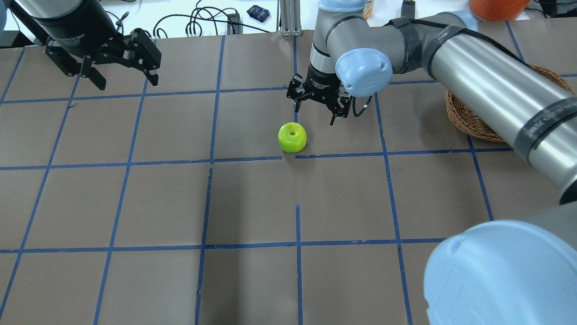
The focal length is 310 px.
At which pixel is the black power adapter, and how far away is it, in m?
(235, 23), 1.179 m
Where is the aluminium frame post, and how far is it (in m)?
(290, 24), 1.023 m
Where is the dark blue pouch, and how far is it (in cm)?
(261, 14), 121.0 cm
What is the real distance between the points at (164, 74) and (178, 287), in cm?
66.7
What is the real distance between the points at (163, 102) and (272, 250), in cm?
57.7
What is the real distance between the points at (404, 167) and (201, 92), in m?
0.65
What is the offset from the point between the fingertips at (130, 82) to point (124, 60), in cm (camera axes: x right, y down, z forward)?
2.9, -1.4, -7.5
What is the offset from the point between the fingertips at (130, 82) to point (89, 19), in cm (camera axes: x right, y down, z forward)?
2.5, -4.2, -14.9
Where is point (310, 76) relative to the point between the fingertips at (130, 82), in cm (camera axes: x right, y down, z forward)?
31.7, -3.9, 10.1
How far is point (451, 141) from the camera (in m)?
0.88
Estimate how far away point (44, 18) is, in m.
0.37
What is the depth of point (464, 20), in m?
0.48
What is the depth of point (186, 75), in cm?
103.4
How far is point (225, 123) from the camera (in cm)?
94.5
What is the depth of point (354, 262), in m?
0.76
